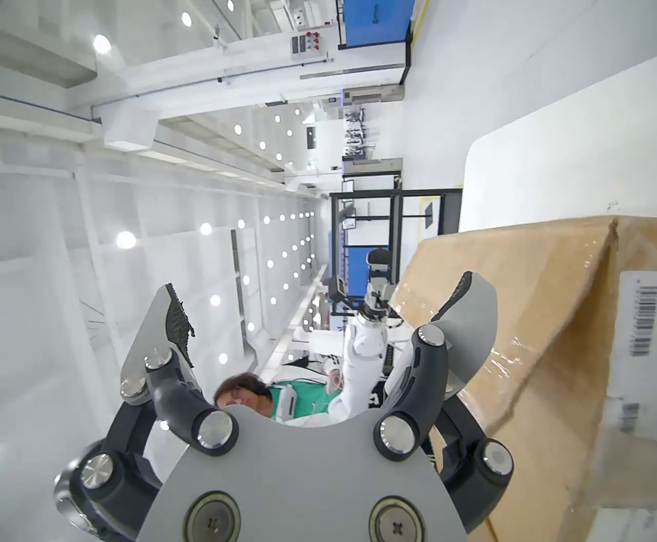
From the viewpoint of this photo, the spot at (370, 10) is 120.7 inches away.
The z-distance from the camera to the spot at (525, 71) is 45.3 inches.
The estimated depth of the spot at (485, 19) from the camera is 57.0 inches.
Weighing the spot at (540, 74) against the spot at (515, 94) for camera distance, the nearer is the spot at (540, 74).
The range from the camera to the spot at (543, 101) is 41.6 inches.
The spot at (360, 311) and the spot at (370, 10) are 174.1 inches apart.
